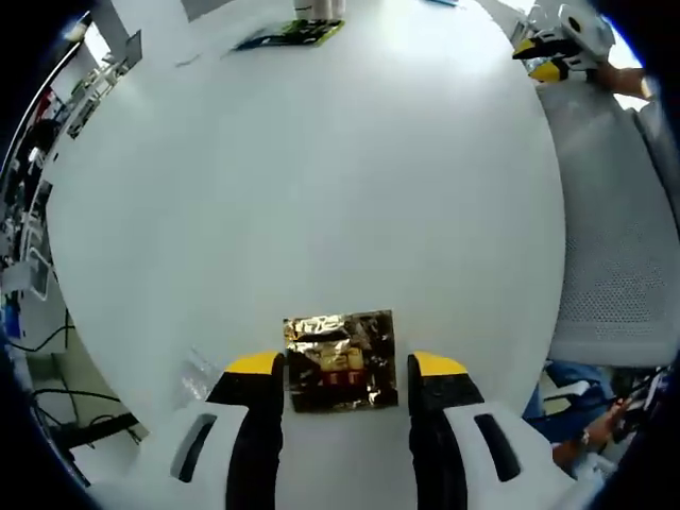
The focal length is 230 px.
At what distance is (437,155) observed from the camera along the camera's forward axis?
15.4 centimetres

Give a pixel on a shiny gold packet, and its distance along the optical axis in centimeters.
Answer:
[340, 359], 12.3 centimeters

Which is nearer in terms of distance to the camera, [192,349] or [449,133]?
[192,349]

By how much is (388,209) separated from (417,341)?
0.09 m

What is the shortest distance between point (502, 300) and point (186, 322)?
22.7cm

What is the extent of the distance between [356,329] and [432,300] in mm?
51

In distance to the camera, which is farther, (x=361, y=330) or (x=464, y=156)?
(x=464, y=156)

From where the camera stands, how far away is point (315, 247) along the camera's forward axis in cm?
13.8

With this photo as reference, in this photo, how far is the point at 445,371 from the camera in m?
0.09

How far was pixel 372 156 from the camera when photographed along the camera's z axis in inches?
5.99

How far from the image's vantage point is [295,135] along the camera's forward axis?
0.16 metres

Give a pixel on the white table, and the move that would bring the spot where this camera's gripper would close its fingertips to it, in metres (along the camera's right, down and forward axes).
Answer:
(319, 181), offset (-0.014, -0.101, 0.023)

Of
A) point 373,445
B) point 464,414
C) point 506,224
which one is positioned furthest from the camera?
point 506,224

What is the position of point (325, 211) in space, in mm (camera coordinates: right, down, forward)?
(-12, -28, 143)

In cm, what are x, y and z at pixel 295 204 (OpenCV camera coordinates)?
(-3.2, -3.3, 14.4)

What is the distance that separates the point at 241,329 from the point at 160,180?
0.530ft

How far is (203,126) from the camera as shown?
0.535ft

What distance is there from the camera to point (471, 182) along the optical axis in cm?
15.0

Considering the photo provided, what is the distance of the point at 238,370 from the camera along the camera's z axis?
8.5 centimetres
